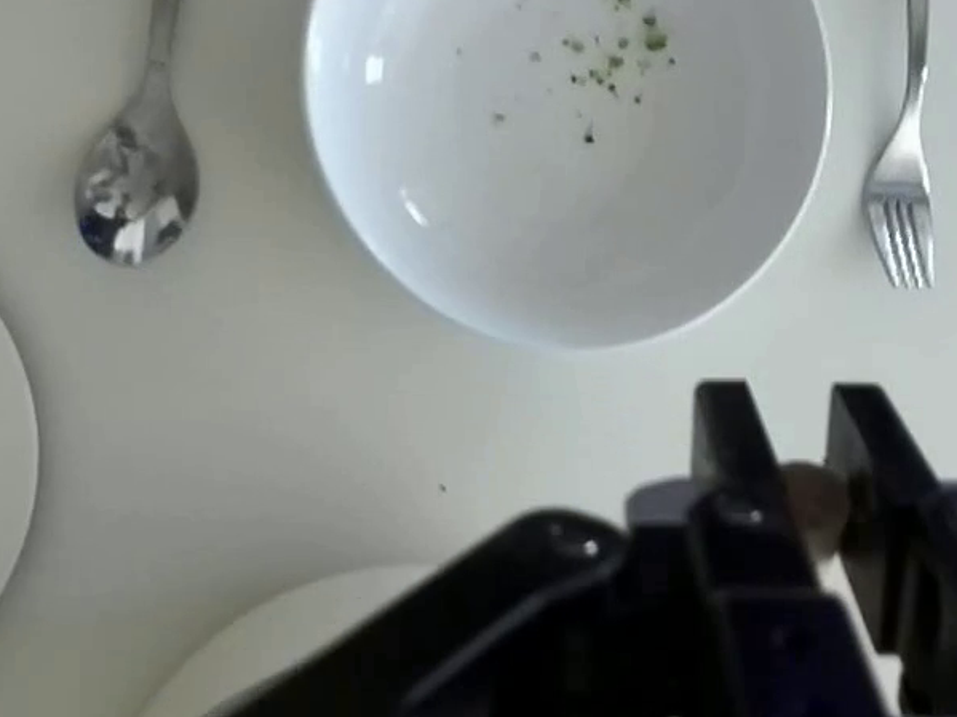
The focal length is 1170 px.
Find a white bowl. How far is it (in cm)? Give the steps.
Pixel: (569, 53)
Opposite edges: (305, 80), (828, 80)
Span in pixels = 828 - 305 = 523 px
Actual span ≈ 17.8 cm
Depth = focal length · actual span / span in pixels = 1170 · 17.8 / 523 = 39.8 cm
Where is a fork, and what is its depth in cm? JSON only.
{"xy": [895, 189], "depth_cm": 46.9}
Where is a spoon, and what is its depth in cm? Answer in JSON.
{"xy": [136, 176], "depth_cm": 39.3}
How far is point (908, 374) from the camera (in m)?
0.48
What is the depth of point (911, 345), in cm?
47.8
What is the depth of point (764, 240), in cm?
41.2
